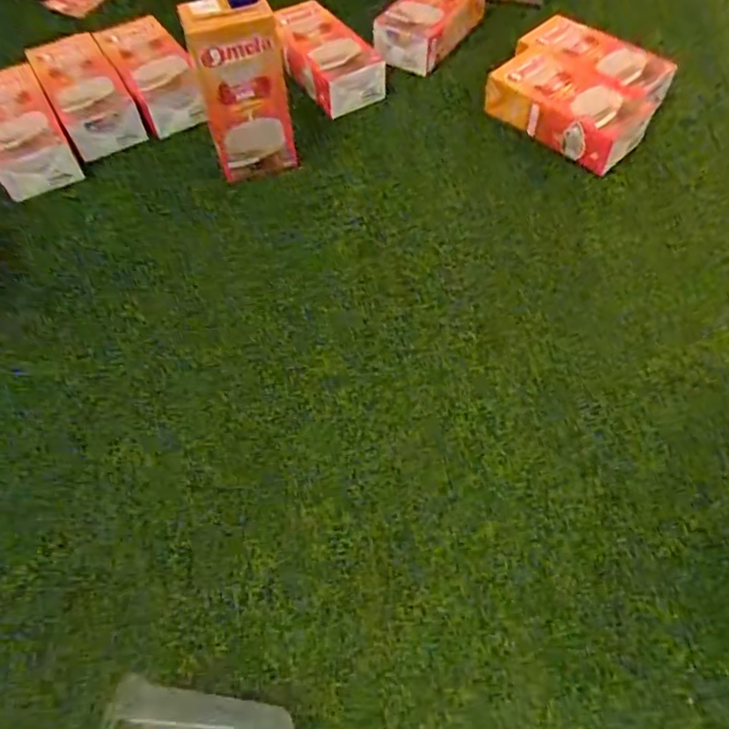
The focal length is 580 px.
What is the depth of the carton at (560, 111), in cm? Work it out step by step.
Endpoints: (492, 70), (636, 147)
Real size ≈ 22.0 cm
Size in pixels = √((636 - 492)² + (147 - 70)²) = 163 px
Depth = focal length · real size / size in pixels = 580 · 22.0 / 163 = 78.3 cm
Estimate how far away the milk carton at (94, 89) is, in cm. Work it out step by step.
Endpoints: (58, 40), (119, 152)
Real size ≈ 17.6 cm
Size in pixels = √((119 - 58)² + (152 - 40)²) = 128 px
Depth = focal length · real size / size in pixels = 580 · 17.6 / 128 = 79.8 cm
